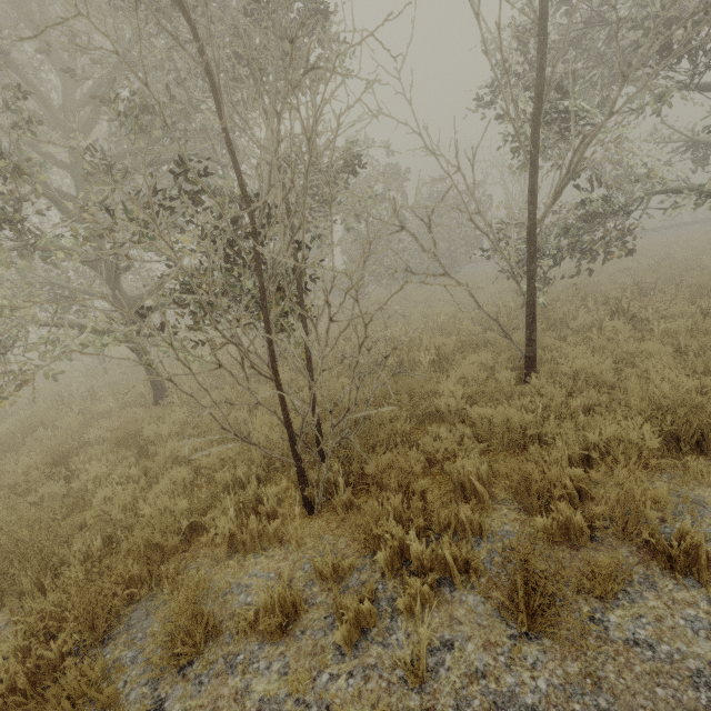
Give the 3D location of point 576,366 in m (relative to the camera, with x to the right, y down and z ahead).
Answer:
(3.46, 0.17, 5.58)

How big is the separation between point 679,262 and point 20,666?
63.4ft

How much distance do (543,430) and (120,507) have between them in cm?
519

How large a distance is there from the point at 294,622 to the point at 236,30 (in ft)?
24.4

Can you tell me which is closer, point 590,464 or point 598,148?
point 590,464

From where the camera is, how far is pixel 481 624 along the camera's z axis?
8.32ft

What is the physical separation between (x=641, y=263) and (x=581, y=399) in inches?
539

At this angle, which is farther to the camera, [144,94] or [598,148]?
[598,148]

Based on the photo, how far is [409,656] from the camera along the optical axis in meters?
2.42

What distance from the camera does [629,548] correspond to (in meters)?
2.92

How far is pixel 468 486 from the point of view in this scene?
3885mm

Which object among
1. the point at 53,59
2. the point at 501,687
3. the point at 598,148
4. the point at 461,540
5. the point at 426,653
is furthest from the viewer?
the point at 598,148

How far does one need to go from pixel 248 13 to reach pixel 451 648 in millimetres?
8089

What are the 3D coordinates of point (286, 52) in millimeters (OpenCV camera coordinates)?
(-1120, -4883, 5734)

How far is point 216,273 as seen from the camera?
18.5 m

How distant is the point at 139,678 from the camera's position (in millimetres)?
2330

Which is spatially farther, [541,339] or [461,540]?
[541,339]

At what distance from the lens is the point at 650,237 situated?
24.6m

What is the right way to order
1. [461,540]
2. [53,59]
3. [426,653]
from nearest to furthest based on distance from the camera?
[426,653]
[461,540]
[53,59]

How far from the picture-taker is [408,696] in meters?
2.21

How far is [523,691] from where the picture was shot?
213 cm

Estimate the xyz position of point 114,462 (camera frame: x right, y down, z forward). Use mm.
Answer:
(-3954, 1762, 5844)

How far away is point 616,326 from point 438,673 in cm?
759
